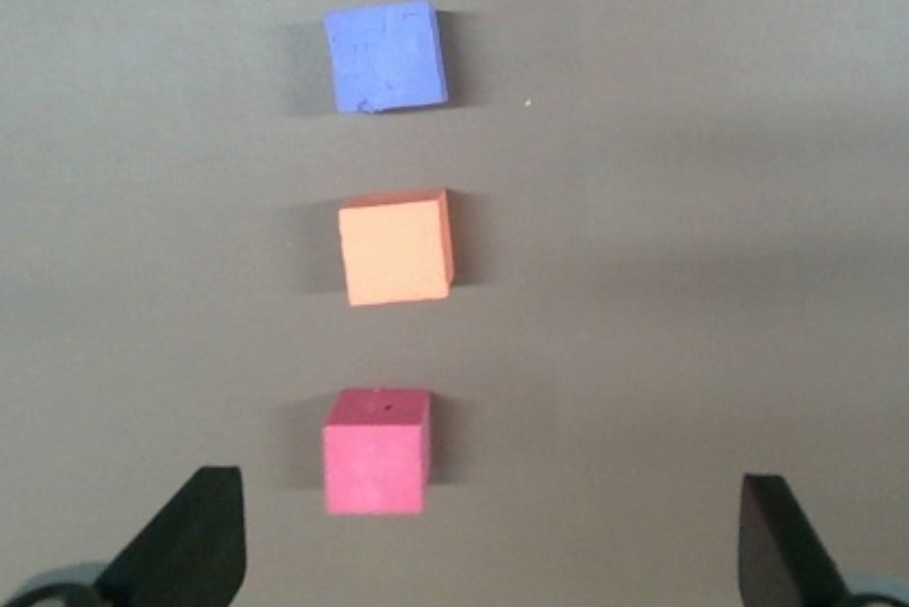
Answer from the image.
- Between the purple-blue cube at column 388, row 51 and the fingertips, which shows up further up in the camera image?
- The purple-blue cube at column 388, row 51
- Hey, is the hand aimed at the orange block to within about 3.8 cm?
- No
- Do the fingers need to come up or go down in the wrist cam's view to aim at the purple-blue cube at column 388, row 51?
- Up
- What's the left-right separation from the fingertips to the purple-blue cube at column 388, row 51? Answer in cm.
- 8.2 cm to the left
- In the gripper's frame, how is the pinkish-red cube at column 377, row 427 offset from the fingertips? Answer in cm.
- 9.5 cm to the left; 10.8 cm down; 34.9 cm forward
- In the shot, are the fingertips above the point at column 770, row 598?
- Yes
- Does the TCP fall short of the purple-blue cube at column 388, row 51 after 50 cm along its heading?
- No
